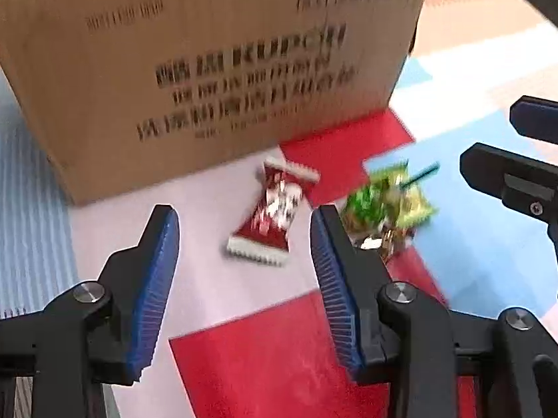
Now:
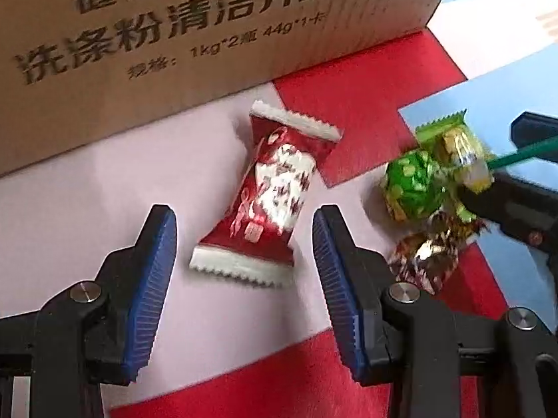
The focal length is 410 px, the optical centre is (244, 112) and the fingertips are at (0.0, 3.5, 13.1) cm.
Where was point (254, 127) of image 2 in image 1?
[266, 171]
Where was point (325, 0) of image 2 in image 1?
[308, 95]
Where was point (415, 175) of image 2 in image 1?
[361, 198]
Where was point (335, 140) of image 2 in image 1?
[316, 179]
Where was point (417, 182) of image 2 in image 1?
[362, 202]
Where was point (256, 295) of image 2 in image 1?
[265, 269]
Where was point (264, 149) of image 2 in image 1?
[271, 184]
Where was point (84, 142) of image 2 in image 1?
[166, 177]
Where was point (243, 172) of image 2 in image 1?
[258, 196]
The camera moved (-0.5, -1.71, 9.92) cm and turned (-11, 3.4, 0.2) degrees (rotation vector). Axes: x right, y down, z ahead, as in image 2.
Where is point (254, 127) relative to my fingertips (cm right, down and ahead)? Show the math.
Match in image 1: (266, 171)
Lens distortion: small
With the camera's turn undone = (266, 171) rotated by (11, -3.4, -0.2) degrees = (242, 92)
Parallax in y = 92 − 127 = -35 px
Pixels from centre = 92 − 112 = -20 px
Depth = (focal length × move down − pixels from centre × move ahead) ÷ parallax = (410 × (-1.71) − (-20) × 9.92) ÷ (-35) = (-701.1 − (-198.4)) ÷ (-35) = -502.7 ÷ (-35) = 14.4 cm
Right of the camera = (x − centre x) × depth ÷ focal length = (254 − 244) × 14.4 ÷ 410 = 0.4 cm
Down from the camera = (y − centre y) × depth ÷ focal length = (127 − 112) × 14.4 ÷ 410 = 0.5 cm
Offset = (right, down, depth) − fingertips = (0.4, 0.5, 14.4) − (0.0, 3.5, 13.1) = (0.4, -3.0, 1.3) cm
Between the fingers? no
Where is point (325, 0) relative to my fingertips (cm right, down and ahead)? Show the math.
Match in image 1: (308, 95)
Lens distortion: small
With the camera's turn undone = (308, 95) rotated by (11, -3.4, -0.2) degrees = (284, 15)
Parallax in x = 284 − 325 = -41 px
Pixels from centre = 284 − 244 = 40 px
Depth = (focal length × move right − pixels from centre × move ahead) ÷ parallax = (410 × (-0.5) − 40 × 9.92) ÷ (-41) = (-205 − 396.8) ÷ (-41) = -601.8 ÷ (-41) = 14.7 cm
Right of the camera ≈ 3.0 cm
Down from the camera ≈ -4.2 cm
Offset = (right, down, depth) − fingertips = (3.0, -4.2, 14.7) − (0.0, 3.5, 13.1) = (3.0, -7.7, 1.6) cm
Between the fingers? no
